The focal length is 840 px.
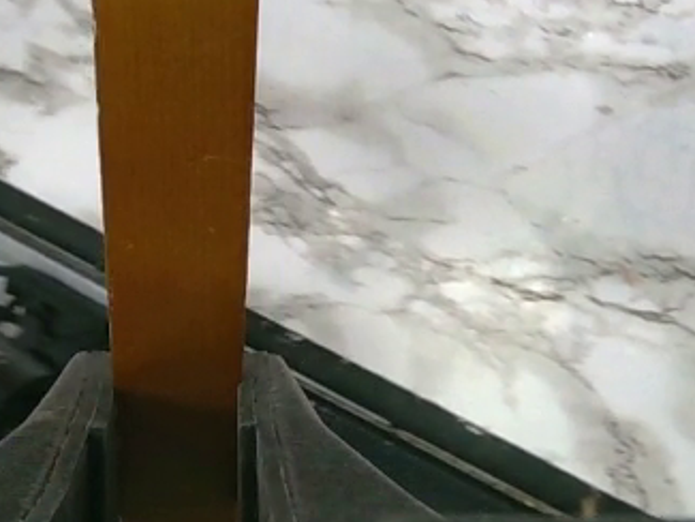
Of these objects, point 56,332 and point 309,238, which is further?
point 56,332

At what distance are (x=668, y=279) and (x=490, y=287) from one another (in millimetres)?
71

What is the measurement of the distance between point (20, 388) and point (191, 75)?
1.024 feet

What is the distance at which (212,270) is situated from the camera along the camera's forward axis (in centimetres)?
11.0

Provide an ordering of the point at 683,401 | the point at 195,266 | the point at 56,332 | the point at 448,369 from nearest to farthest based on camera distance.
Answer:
the point at 195,266 < the point at 683,401 < the point at 448,369 < the point at 56,332

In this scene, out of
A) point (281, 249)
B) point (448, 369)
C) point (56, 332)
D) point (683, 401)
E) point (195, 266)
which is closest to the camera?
point (195, 266)

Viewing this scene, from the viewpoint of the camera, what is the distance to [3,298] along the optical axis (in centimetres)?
51.0

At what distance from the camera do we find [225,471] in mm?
128

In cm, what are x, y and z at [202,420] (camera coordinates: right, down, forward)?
(-2.1, 2.4, 12.2)

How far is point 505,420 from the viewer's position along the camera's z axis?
393 mm

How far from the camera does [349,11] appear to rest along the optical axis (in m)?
0.40

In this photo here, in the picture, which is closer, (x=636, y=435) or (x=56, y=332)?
(x=636, y=435)

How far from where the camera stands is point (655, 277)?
35.8 cm

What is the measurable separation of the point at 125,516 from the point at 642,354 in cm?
28.1

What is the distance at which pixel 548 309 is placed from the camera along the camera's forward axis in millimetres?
378

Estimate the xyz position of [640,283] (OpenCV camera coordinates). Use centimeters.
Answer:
(11.7, 0.9, 36.1)

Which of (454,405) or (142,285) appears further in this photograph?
(454,405)

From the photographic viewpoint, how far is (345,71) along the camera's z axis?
15.89 inches

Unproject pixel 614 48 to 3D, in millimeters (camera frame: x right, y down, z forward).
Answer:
(105, -85, 353)

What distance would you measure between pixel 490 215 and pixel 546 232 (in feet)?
0.08

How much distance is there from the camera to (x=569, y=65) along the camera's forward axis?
0.36m

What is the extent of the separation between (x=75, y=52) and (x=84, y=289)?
14.2 centimetres

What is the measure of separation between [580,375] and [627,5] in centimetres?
15.2
